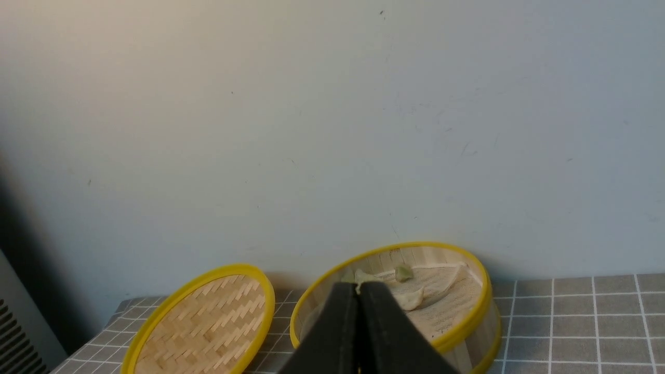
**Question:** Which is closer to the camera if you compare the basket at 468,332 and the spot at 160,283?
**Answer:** basket at 468,332

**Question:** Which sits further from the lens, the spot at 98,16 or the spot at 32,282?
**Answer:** spot at 32,282

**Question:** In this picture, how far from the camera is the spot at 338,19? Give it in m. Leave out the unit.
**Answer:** 0.596

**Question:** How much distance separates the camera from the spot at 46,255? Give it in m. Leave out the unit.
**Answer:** 1.130

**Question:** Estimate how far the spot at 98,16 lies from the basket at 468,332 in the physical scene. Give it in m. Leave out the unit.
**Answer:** 0.710

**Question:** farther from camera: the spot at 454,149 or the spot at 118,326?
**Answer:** spot at 118,326

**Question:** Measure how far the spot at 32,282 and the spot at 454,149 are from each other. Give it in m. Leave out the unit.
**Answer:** 1.161

